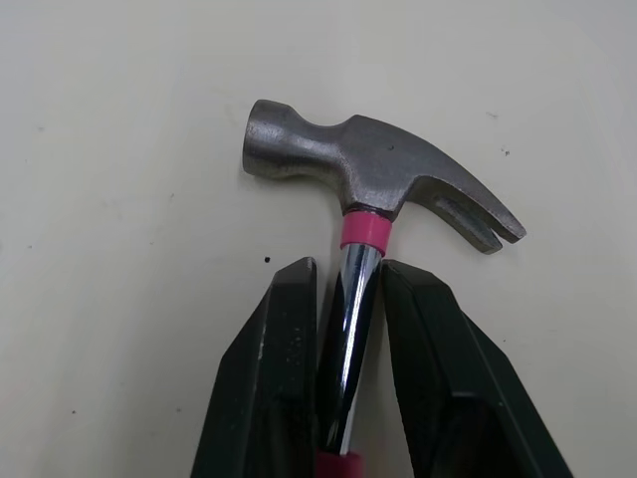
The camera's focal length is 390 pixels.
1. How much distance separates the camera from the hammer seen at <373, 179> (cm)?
~9.8 centimeters
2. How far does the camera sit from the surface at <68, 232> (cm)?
~9.8 centimeters
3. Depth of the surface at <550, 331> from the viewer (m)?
~0.099 meters
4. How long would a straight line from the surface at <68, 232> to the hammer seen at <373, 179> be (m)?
~0.079 meters
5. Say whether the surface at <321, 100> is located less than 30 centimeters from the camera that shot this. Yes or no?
yes
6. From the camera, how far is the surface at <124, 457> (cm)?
~8.3 centimeters
